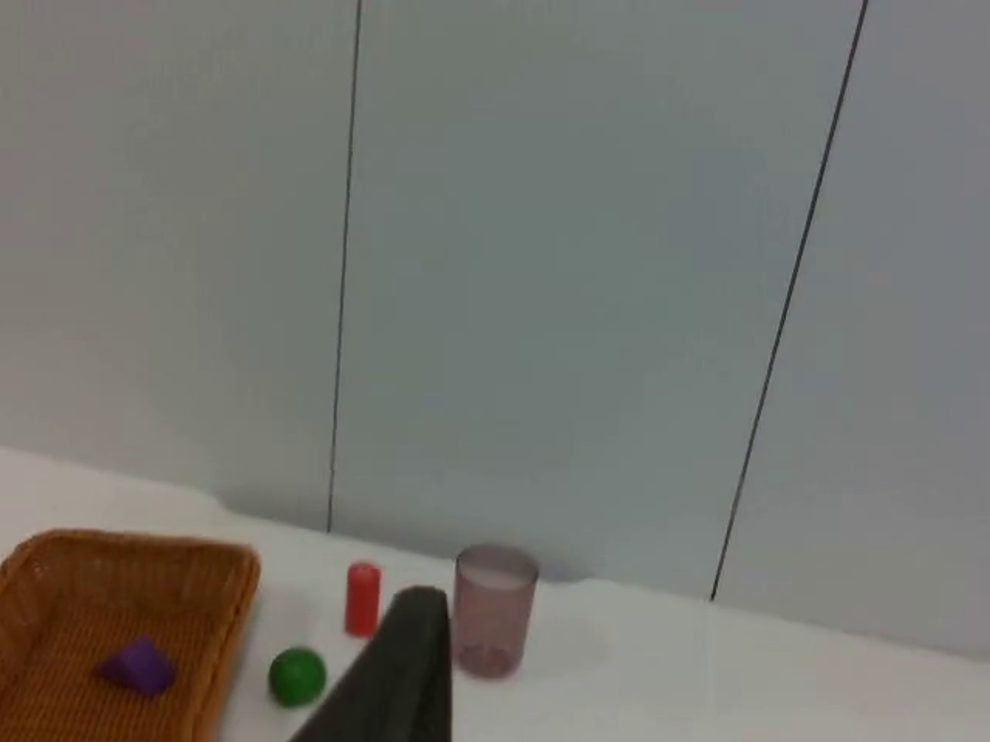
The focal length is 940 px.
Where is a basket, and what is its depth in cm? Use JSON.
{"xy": [93, 561], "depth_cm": 79.5}
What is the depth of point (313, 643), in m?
0.814
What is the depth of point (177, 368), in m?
0.971
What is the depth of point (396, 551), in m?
0.971
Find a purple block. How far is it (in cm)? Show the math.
Position in the image: (138, 665)
Edges: (117, 651), (161, 693)
Apparent span = √((161 − 117)² + (693 − 651)²) = 61 px
Real span ≈ 4.8 cm
Distance = focal length × real span ÷ apparent span = 940 × 4.8 ÷ 61 = 74.0 cm
